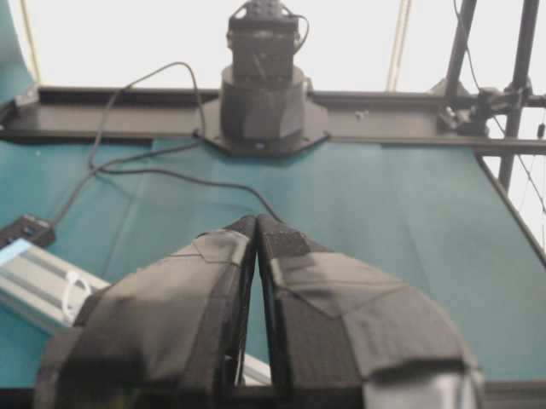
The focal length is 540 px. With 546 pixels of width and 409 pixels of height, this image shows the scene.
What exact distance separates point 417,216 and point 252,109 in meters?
0.26

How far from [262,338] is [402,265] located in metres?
0.18

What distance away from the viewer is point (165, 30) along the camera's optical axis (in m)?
1.49

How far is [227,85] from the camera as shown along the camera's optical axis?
749 mm

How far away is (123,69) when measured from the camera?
5.037ft

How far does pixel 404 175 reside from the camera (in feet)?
2.39

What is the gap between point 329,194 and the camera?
0.68 meters

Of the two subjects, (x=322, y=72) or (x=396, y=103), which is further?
(x=322, y=72)

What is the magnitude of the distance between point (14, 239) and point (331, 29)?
1192 mm

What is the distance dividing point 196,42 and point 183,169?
89.3cm

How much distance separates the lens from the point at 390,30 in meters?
1.54

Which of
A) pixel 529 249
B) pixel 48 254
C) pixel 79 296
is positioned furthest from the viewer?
pixel 529 249

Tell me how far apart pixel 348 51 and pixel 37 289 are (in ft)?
4.18

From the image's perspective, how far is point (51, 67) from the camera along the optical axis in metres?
1.52

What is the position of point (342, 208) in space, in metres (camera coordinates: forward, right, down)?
(0.658, 0.097, 0.009)

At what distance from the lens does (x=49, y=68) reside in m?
1.52

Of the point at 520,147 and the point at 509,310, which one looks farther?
the point at 520,147

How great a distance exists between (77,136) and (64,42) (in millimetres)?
827

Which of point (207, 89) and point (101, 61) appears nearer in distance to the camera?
point (207, 89)

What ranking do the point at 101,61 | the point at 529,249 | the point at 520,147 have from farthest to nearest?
1. the point at 101,61
2. the point at 520,147
3. the point at 529,249

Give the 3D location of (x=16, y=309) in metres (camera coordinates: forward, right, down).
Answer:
(0.498, -0.226, 0.100)

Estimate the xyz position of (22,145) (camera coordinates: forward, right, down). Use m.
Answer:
(0.770, -0.340, -0.079)

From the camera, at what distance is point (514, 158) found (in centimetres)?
77.5
